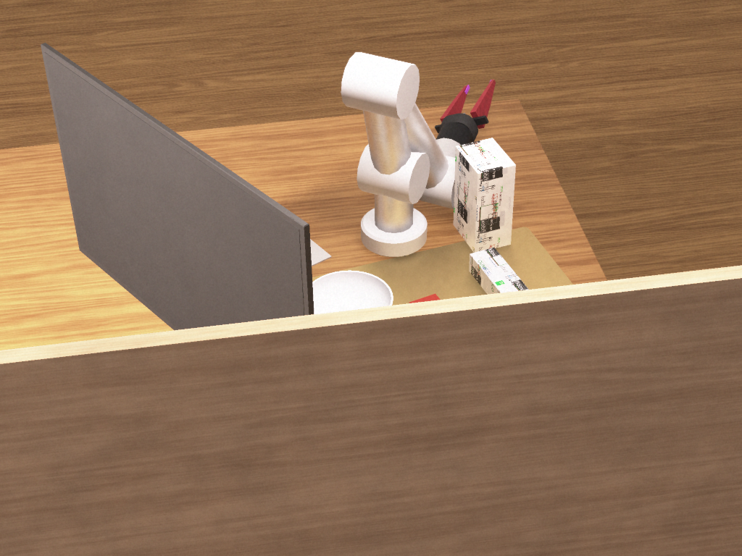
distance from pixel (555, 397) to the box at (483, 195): 0.75 metres
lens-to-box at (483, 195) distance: 2.11 metres
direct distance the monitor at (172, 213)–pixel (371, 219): 0.52 metres
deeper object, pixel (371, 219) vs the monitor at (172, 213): pixel (371, 219)
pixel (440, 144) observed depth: 2.26 metres
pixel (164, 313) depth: 1.91 metres
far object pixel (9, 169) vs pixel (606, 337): pixel (9, 169)
